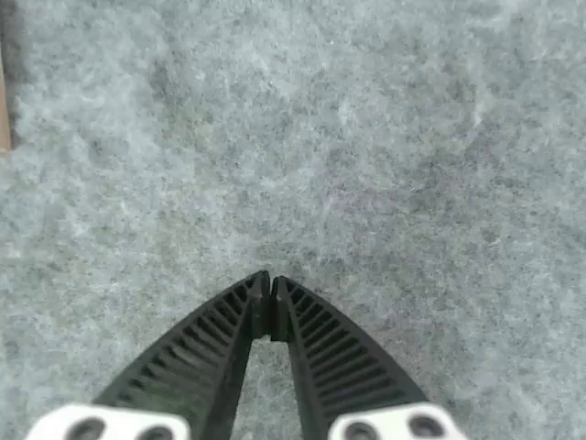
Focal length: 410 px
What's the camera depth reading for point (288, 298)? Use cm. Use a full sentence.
The camera sees point (288, 298) at a depth of 11.7 centimetres.
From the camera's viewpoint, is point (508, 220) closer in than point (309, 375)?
no
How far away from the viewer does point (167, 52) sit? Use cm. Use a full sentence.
The distance between the lens and point (167, 52) is 13.9 centimetres.
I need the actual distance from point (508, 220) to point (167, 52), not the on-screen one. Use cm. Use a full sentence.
distance from point (508, 220) to point (167, 52) is roughly 13.1 centimetres
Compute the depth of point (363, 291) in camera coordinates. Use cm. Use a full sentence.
Looking through the camera, point (363, 291) is about 13.9 centimetres away.
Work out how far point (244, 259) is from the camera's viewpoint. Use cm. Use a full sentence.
In camera coordinates, point (244, 259) has a depth of 13.5 centimetres.
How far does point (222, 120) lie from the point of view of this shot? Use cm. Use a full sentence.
From the viewpoint of this photo, point (222, 120) is 13.9 centimetres away.
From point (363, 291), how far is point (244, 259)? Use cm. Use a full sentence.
Point (244, 259) lies at a distance from point (363, 291) of about 4.1 centimetres.
